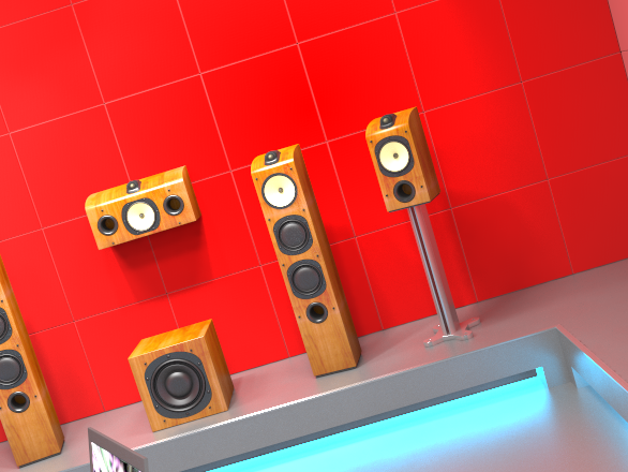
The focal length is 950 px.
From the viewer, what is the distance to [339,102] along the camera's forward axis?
15.4ft

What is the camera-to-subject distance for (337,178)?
4.75 meters

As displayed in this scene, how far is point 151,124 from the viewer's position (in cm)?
471

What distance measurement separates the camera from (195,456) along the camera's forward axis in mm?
4113

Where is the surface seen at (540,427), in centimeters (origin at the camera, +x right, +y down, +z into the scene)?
(88, 74, 370)

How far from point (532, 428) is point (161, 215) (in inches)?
77.7

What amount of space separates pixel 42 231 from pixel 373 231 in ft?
5.48

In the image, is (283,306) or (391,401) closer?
(391,401)

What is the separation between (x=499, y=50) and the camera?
466 cm

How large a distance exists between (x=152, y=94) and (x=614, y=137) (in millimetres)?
2293

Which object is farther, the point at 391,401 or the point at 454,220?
the point at 454,220

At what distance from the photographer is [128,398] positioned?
4.90 m

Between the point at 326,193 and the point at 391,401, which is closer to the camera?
the point at 391,401

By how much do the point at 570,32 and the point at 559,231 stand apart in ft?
3.20

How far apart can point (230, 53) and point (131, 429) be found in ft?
6.14

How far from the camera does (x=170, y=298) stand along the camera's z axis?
4.83m

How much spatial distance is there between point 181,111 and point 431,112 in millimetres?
1234

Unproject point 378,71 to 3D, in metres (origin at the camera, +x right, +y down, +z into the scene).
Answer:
(0.32, -0.81, 4.67)

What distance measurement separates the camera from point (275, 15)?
464 centimetres

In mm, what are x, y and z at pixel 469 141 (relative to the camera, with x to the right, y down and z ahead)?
(772, -470, 4723)

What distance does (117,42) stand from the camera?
4651 mm
